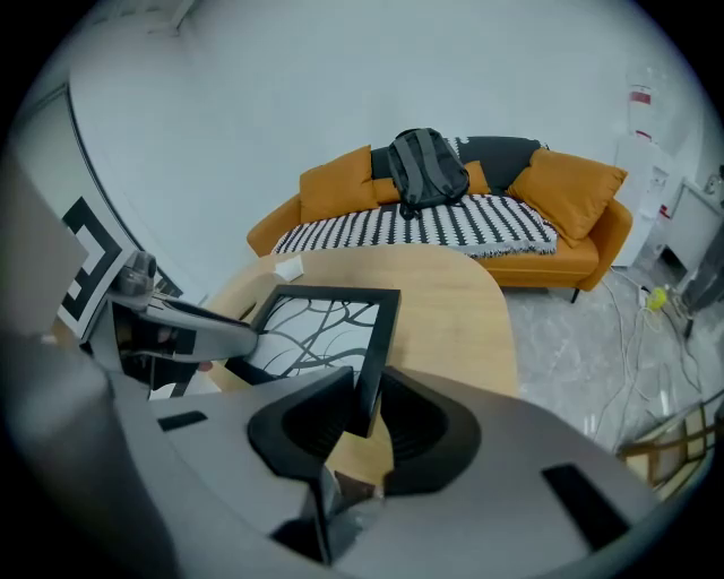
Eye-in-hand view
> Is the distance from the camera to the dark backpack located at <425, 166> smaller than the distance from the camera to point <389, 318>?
no
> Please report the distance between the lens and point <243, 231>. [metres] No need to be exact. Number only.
1.29
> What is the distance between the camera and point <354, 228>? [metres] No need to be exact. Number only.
0.75
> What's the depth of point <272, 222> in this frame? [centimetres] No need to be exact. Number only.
86
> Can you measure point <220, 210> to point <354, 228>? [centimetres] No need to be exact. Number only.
123
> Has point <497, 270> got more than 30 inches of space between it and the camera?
no
